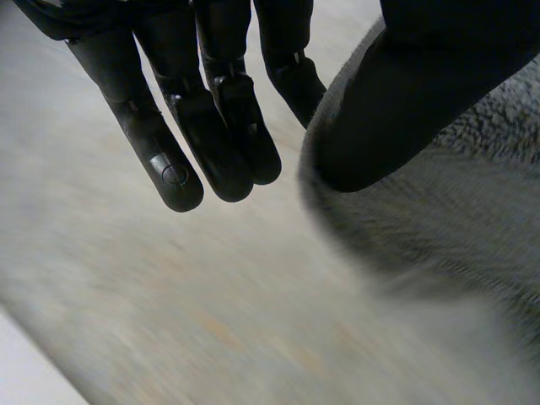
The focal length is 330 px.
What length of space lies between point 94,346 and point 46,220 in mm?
302

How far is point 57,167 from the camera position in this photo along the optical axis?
0.751 metres

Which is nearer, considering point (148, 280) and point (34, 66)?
point (148, 280)

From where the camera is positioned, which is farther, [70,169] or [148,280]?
[70,169]

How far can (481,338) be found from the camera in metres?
0.448

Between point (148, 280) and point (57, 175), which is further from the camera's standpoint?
point (57, 175)

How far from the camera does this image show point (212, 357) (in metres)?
0.531

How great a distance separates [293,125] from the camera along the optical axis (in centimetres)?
63.3

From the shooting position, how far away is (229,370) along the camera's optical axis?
0.518 metres

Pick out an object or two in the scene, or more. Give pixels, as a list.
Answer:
- towel (456,212)

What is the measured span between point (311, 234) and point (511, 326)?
30.3 cm

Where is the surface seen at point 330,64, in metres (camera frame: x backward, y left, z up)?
(-0.657, -0.118, 0.281)

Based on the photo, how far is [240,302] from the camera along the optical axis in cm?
54.8

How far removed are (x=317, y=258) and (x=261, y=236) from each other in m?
0.105

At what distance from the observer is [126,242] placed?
2.102 feet

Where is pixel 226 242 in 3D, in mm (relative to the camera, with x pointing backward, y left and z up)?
(-588, 79, -66)

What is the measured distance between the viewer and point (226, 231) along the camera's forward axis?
596mm

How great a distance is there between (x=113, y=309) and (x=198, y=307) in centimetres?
17.0
